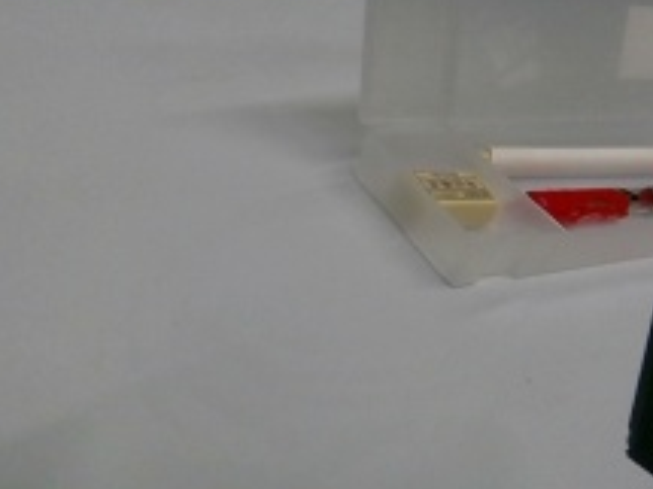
which one closer to camera, point (56, 83) or point (235, 484)? point (235, 484)
Which is farther away in this picture, point (341, 132) or point (138, 268)? point (341, 132)
Depth ordering question: point (238, 332) in front of point (569, 329) relative to the camera? yes
Where along the depth axis is point (217, 287), counting from the camera? No need to be exact. about 202 mm
